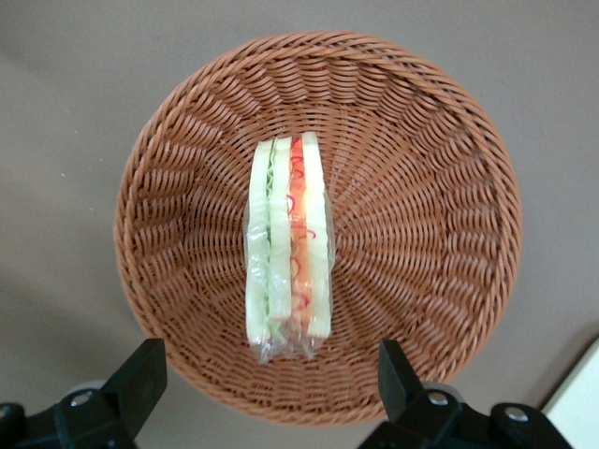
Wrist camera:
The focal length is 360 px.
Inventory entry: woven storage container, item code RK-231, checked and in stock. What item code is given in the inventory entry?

The item code is RK-231.

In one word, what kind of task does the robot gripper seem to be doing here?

Grasping

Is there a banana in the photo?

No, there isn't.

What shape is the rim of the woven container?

The rim is round.

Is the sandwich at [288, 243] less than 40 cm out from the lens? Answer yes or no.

yes

